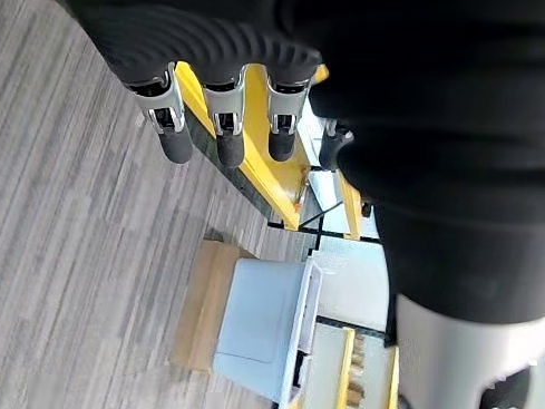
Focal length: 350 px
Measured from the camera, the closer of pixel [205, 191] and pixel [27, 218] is pixel [27, 218].
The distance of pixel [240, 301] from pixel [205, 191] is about 372 millimeters.
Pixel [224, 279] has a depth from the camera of 1085 millimeters.
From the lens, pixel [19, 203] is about 585 millimeters away.
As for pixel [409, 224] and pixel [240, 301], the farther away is pixel [240, 301].
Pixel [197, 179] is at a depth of 1079 millimeters.
